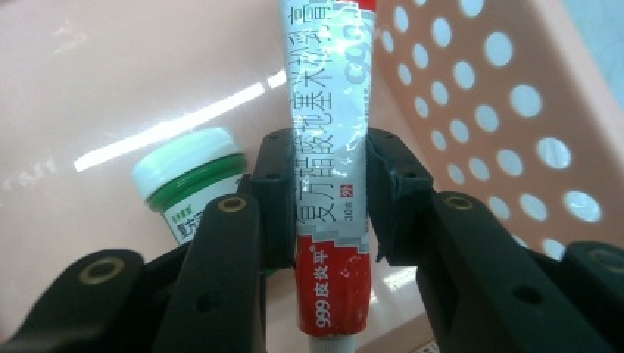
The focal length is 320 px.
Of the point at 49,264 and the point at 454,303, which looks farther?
the point at 49,264

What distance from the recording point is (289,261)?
0.086m

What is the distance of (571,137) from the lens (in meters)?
0.075

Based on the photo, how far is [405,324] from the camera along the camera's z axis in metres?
0.141

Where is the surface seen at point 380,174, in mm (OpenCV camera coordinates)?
(19, -1, 87)

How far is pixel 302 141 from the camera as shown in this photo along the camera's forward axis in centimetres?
9.6

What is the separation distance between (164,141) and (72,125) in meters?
0.041

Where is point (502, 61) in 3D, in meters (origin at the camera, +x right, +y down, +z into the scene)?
(0.049, -0.030, 0.083)

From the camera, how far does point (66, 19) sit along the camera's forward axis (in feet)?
0.474

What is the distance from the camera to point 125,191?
0.140 m

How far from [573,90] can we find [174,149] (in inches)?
4.24

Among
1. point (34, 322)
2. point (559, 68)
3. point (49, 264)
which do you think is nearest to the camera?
point (34, 322)

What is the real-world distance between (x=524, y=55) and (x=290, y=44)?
6.0 centimetres

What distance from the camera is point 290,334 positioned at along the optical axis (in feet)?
0.457

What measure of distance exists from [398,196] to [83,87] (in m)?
0.147

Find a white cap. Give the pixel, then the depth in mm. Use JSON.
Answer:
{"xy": [187, 155], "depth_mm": 103}

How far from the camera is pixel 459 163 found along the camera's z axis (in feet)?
0.397

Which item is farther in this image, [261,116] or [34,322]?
[261,116]
